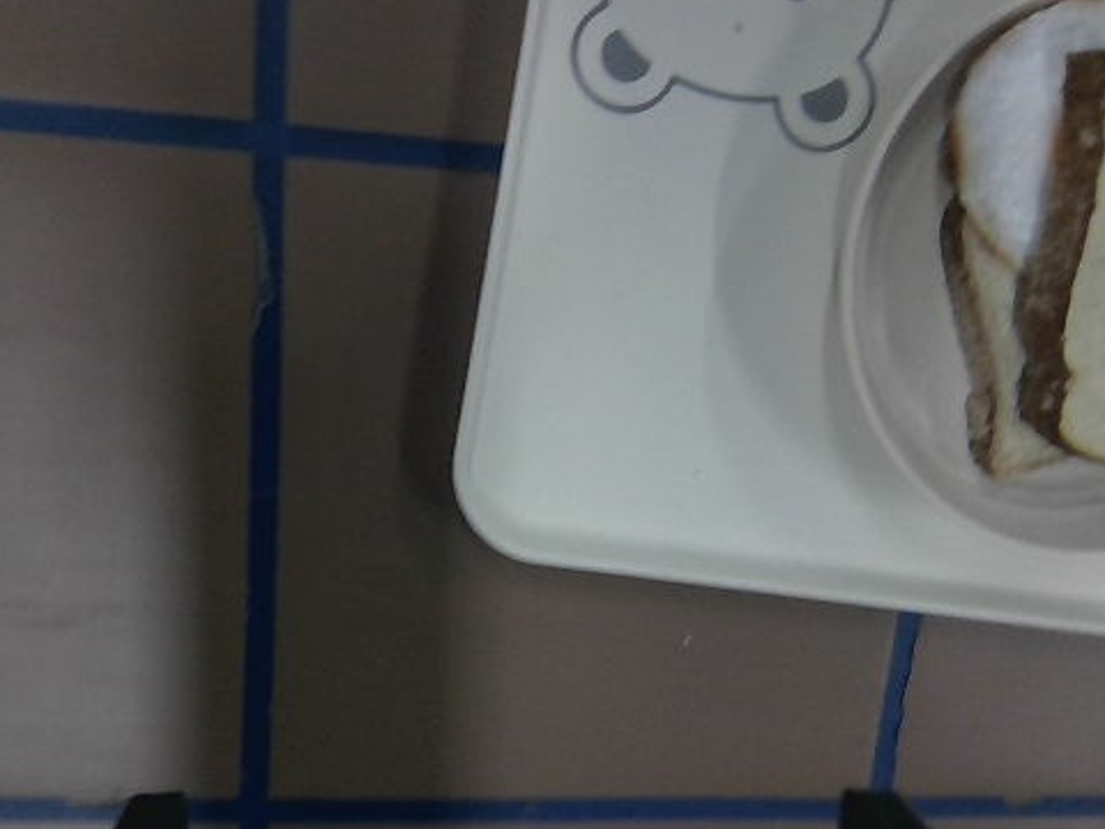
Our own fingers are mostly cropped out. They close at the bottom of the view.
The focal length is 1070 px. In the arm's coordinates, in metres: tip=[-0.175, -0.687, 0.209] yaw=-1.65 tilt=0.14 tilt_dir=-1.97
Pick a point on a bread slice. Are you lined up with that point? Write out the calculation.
Bread slice: at (1087, 277)
Spot straight below the gripper: (377, 510)
Gap right in the picture ≈ 0.218 m
Gap up in the picture ≈ 0.074 m
Picture right, in the arm's axes = (cos(yaw), sin(yaw)) = (cos(-1.65), sin(-1.65)) = (-0.079, -0.997)
Picture up, in the arm's axes = (-sin(yaw), cos(yaw)) = (0.997, -0.079)
Move = gap right × picture right + gap up × picture up = 0.218 × (-0.079, -0.997) + 0.074 × (0.997, -0.079) = (0.057, -0.223) m
Target = tip + move = (-0.175, -0.687) + (0.057, -0.223) = (-0.118, -0.910) m
Distance to move = √(0.057² + (-0.223)²) = 0.230 m
Lined up (within 0.02 m)? 0.230 ≥ 0.02, so no
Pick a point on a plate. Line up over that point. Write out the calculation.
Plate: at (1076, 503)
Spot straight below the gripper: (377, 510)
Gap right in the picture ≈ 0.257 m
Gap up in the picture ≈ -0.009 m
Picture right, in the arm's axes = (cos(yaw), sin(yaw)) = (cos(-1.65), sin(-1.65)) = (-0.079, -0.997)
Picture up, in the arm's axes = (-sin(yaw), cos(yaw)) = (0.997, -0.079)
Move = gap right × picture right + gap up × picture up = 0.257 × (-0.079, -0.997) + (-0.009) × (0.997, -0.079) = (-0.029, -0.256) m
Target = tip + move = (-0.175, -0.687) + (-0.029, -0.256) = (-0.204, -0.943) m
Distance to move = √((-0.029)² + (-0.256)²) = 0.258 m
Lined up before the move (within 0.02 m)? 0.258 ≥ 0.02, so no
